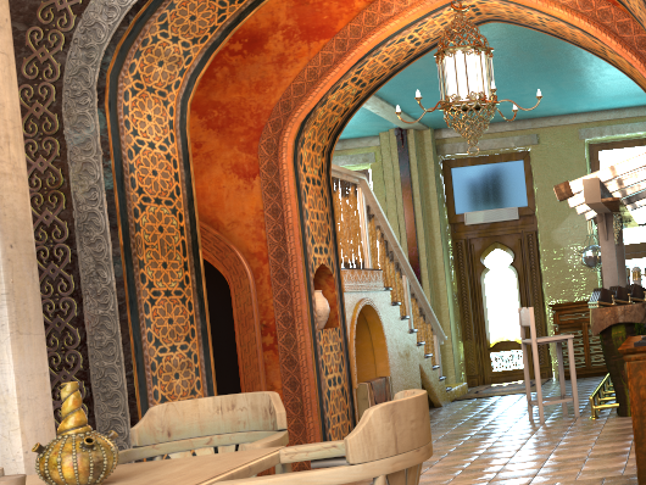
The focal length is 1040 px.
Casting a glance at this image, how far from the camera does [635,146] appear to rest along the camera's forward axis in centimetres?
1716

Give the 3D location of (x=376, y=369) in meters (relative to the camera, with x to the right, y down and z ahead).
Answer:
(0.63, 1.52, 12.86)

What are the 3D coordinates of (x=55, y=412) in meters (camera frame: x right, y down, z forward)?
(-1.61, 1.11, 7.62)

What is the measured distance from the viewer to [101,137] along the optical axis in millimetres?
7578

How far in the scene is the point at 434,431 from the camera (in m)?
12.3

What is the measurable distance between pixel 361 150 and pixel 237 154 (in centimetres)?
794

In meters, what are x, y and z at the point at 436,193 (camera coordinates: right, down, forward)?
(1.81, -0.83, 17.76)

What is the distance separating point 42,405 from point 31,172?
264 centimetres

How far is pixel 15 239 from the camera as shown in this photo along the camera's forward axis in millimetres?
5408

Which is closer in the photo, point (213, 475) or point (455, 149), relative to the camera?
point (213, 475)

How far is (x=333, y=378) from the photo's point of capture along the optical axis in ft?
36.0

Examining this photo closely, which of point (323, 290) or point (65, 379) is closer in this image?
point (65, 379)

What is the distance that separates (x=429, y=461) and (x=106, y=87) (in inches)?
177

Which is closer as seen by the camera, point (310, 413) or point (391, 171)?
point (310, 413)

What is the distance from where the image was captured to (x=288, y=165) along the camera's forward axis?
34.6 ft

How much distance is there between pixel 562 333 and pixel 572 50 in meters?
5.58

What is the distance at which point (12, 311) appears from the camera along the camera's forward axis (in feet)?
17.5

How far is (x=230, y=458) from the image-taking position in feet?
12.7

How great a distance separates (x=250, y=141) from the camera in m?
10.7

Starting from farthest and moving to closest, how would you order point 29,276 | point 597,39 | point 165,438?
point 597,39
point 29,276
point 165,438

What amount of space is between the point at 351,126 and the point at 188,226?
915 cm

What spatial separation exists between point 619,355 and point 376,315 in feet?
9.93

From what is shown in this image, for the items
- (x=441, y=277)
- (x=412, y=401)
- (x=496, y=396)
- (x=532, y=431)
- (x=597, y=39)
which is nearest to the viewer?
(x=412, y=401)
